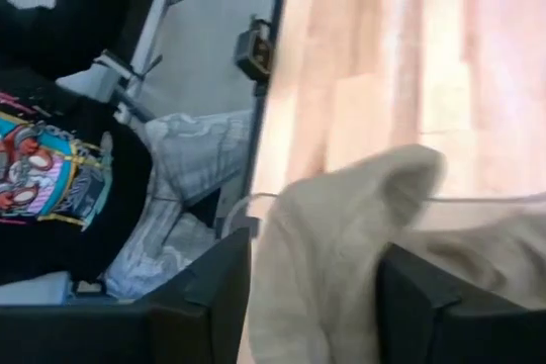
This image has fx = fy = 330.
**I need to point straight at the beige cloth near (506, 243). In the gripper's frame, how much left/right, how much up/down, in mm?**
Right 162 mm, then down 66 mm.

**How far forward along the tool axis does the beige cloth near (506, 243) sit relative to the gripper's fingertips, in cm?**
10.7 cm.

